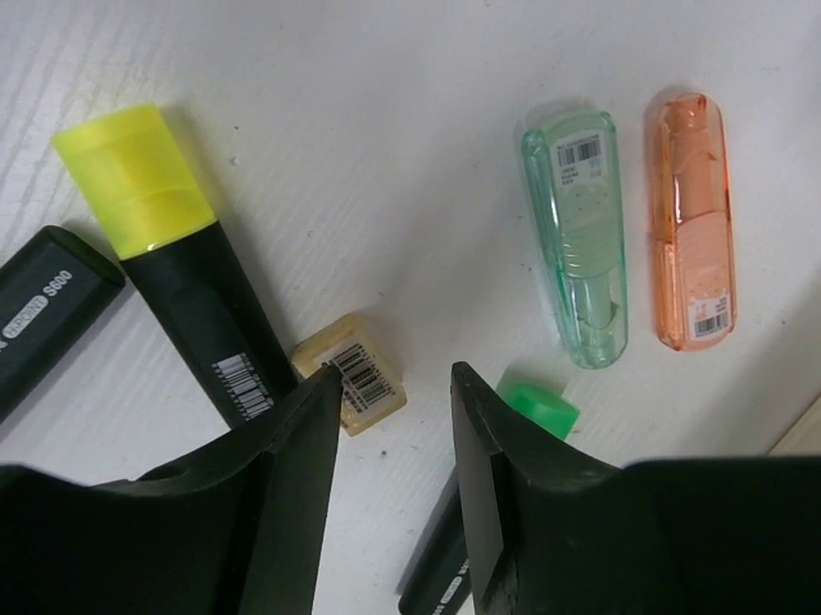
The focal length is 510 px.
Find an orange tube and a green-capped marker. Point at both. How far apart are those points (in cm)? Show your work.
Orange tube: at (693, 218), depth: about 15.9 cm
Green-capped marker: at (538, 404), depth: about 16.8 cm
Offset in the image plane: about 7.7 cm
Depth offset = 16.8 - 15.9 = 0.9 cm
Total distance = sqrt(offset in the image plane^2 + depth offset^2) = sqrt(7.7^2 + 0.9^2) = 7.8 cm
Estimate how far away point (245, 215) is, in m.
0.143
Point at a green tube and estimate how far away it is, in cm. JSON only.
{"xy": [577, 236], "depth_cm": 15.2}
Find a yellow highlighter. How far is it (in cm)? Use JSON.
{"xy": [194, 269], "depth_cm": 13.2}
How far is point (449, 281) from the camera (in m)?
0.162
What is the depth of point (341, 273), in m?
0.155
